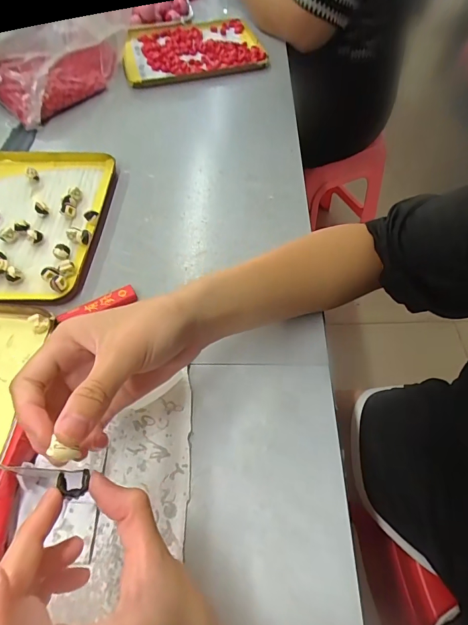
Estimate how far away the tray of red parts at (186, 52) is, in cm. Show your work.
Endpoints: (122, 63), (261, 44)
True size ≈ 25.9 cm
Size in the image = √((261 - 122)² + (63 - 44)²) = 140 px
Focal length ≈ 370 px
Depth = focal length · true size / size in the image = 370 · 25.9 / 140 = 68.5 cm
